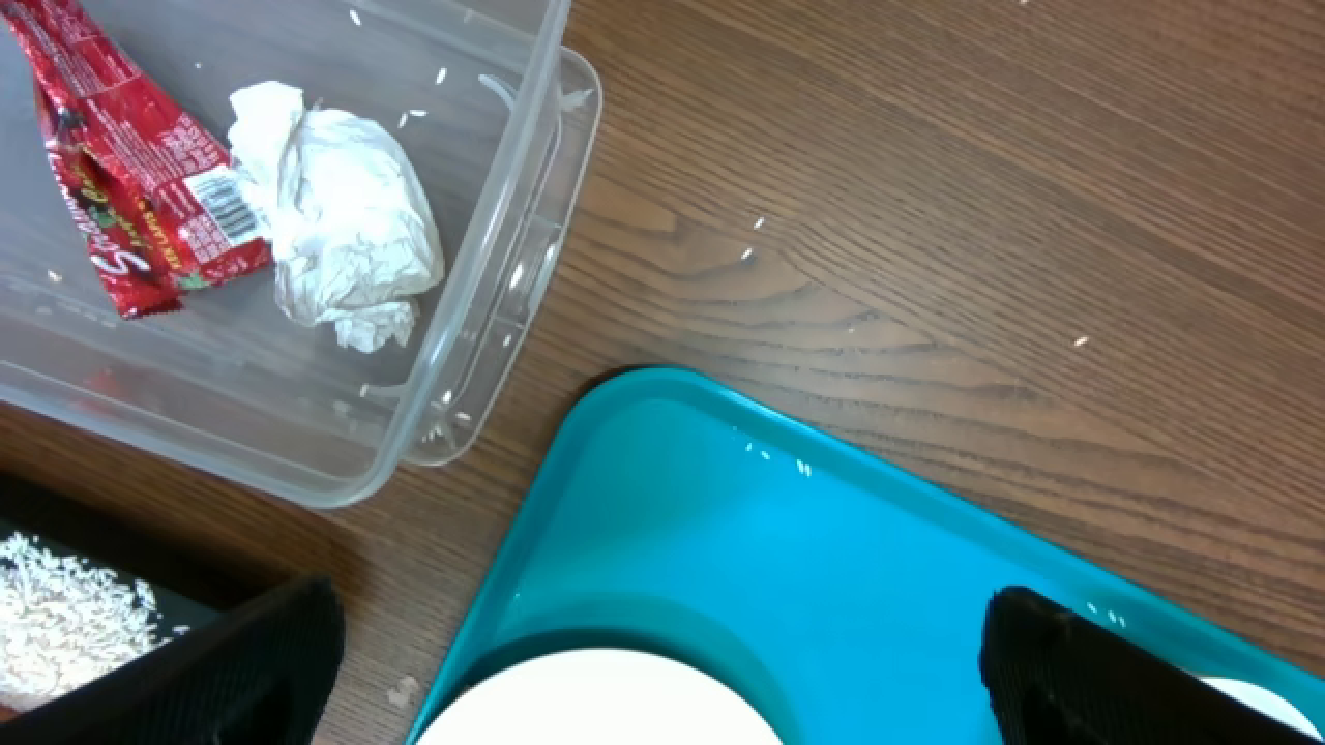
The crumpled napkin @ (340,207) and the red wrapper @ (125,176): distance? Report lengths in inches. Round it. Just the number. 3
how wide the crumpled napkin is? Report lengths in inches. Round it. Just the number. 2
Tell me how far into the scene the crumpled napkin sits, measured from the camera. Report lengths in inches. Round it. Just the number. 10
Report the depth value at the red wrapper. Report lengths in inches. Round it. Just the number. 10
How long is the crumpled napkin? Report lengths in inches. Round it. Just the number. 4
